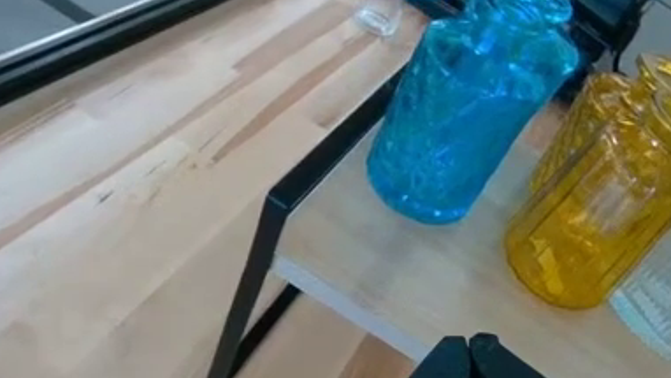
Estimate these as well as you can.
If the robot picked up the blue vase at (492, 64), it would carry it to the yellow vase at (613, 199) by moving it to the right in the frame.
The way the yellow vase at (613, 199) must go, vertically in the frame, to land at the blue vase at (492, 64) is up.
